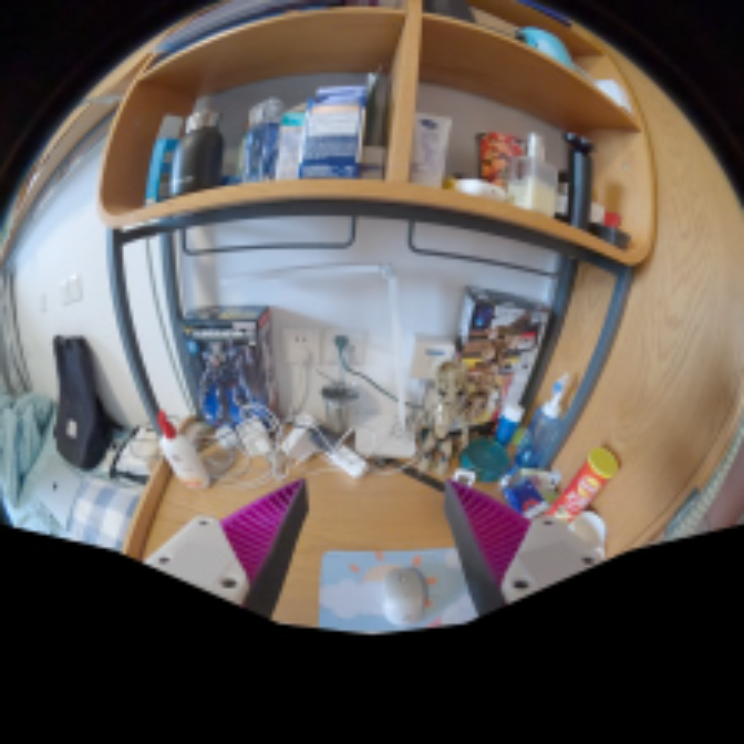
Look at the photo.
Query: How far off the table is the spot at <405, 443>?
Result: The spot at <405, 443> is 2.0 centimeters above the table.
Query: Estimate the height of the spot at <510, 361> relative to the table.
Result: The spot at <510, 361> is 23.4 centimeters above the table.
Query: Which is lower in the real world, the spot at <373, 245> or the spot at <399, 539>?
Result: The one that's lower is the spot at <399, 539>.
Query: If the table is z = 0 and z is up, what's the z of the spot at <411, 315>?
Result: The spot at <411, 315> is 29.2 centimeters above the table.
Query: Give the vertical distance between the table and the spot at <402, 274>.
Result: Relative to the table, the height of the spot at <402, 274> is 38.0 centimeters.
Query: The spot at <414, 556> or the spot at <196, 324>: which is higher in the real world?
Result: The one that's higher is the spot at <196, 324>.
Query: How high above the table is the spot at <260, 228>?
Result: Relative to the table, the height of the spot at <260, 228> is 47.3 centimeters.
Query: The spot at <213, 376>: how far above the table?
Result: Measured up from the table, the spot at <213, 376> is at 17.0 centimeters.
